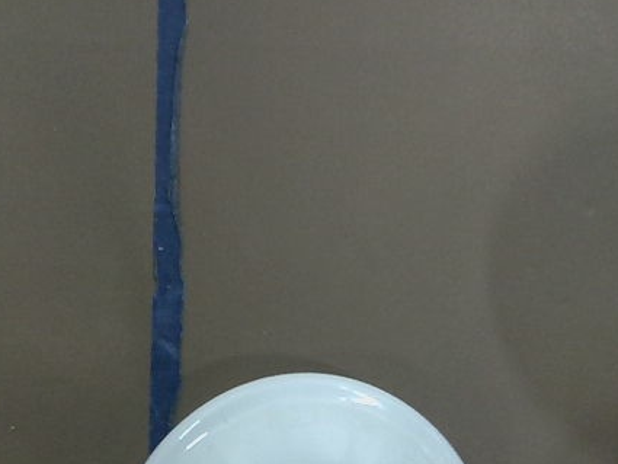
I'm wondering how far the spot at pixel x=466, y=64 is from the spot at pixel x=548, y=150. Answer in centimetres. I'd say 4.2 centimeters.
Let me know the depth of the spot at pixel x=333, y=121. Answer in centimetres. 23.2 centimeters or so.
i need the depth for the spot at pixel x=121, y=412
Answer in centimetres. It's 20.4 centimeters away.
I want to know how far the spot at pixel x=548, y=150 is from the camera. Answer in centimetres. 23.9 centimeters.
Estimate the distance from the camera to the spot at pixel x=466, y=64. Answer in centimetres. It's roughly 24.2 centimeters from the lens.
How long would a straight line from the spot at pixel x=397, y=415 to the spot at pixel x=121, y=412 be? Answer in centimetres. My estimate is 8.5 centimeters.
